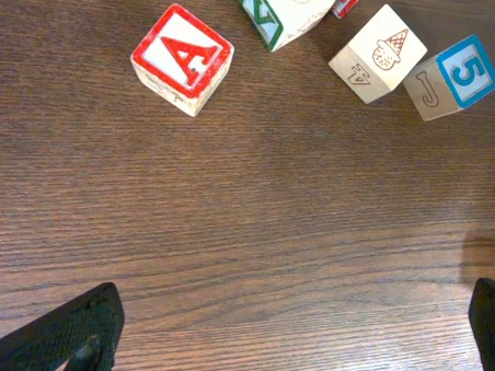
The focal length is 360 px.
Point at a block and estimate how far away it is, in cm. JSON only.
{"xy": [383, 51], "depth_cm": 16.5}
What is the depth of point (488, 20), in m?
0.22
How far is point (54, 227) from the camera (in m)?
0.15
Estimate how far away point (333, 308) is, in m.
0.18
